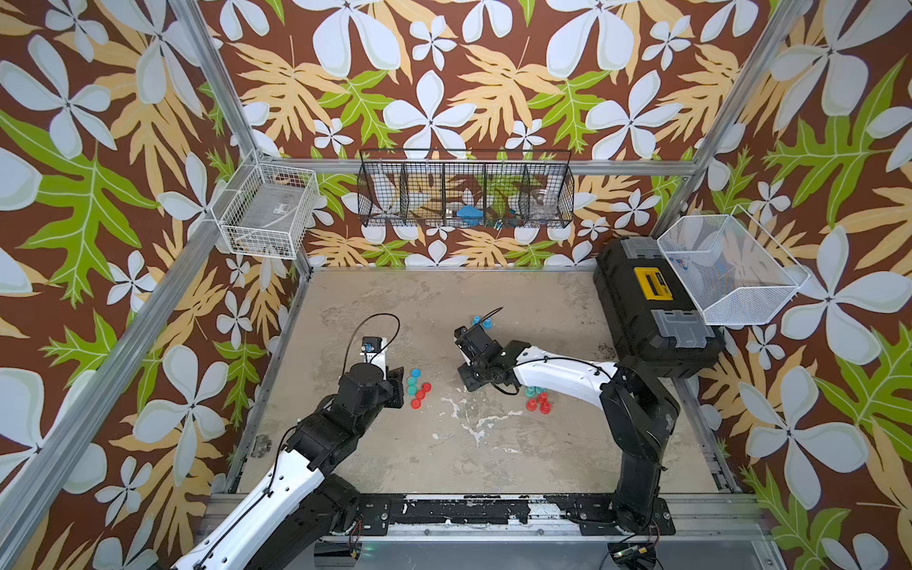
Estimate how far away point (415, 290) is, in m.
1.17
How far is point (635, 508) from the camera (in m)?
0.63
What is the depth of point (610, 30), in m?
0.73
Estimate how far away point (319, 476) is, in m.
0.51
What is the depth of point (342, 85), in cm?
80.8
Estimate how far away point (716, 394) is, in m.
0.90
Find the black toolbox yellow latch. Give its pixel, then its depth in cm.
(649, 320), 88.2 cm
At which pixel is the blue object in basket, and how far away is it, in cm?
(470, 215), 95.9 cm
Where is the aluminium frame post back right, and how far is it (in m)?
(672, 199), 1.043 m
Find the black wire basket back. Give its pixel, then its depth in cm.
(445, 188), 98.6 cm
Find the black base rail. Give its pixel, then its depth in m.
(594, 514), 0.760 m
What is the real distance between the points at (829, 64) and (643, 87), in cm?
30.9
